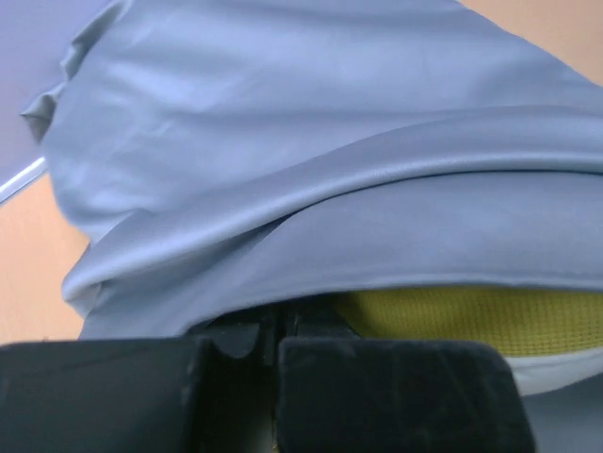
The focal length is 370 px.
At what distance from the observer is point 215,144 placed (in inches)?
10.93

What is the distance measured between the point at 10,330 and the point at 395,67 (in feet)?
1.443

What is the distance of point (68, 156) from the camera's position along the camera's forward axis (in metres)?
0.325

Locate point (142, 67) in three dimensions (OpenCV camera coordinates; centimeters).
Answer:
(-14.9, -15.2, 33.7)

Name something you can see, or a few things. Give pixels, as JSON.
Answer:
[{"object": "pillowcase hem", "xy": [311, 275]}]

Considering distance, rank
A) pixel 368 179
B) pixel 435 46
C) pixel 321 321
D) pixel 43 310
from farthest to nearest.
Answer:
pixel 43 310 > pixel 435 46 > pixel 368 179 > pixel 321 321

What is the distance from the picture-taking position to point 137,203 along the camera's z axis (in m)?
0.280

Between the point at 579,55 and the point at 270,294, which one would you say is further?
the point at 579,55

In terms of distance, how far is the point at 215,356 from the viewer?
0.134 ft

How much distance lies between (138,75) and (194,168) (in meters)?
0.132

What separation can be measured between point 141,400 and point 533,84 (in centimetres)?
27.6

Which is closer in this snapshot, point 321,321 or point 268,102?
point 321,321

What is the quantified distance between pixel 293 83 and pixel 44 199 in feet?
1.114

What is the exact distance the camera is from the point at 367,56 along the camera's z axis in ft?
0.896

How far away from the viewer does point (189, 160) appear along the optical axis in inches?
11.04

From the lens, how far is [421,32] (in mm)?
271

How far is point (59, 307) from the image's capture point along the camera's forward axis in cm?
36.9

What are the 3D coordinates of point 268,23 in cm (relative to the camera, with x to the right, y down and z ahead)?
(-3.1, -17.6, 30.9)
